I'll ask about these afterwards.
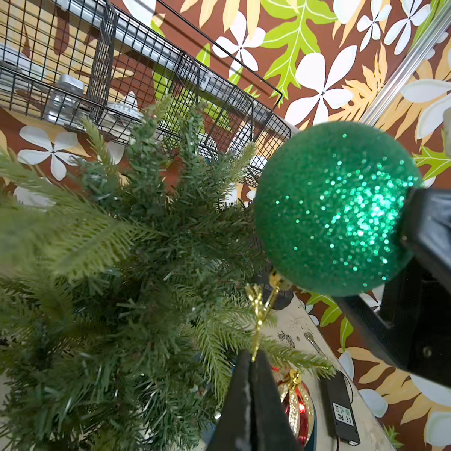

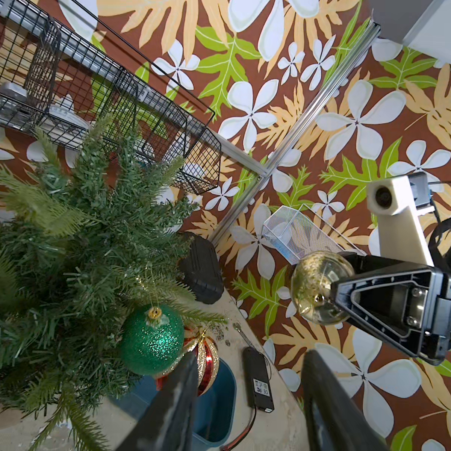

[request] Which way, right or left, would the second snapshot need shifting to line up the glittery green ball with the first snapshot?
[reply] right
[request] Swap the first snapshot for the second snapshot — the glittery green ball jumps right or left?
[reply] left
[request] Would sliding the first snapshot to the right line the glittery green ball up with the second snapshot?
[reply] no
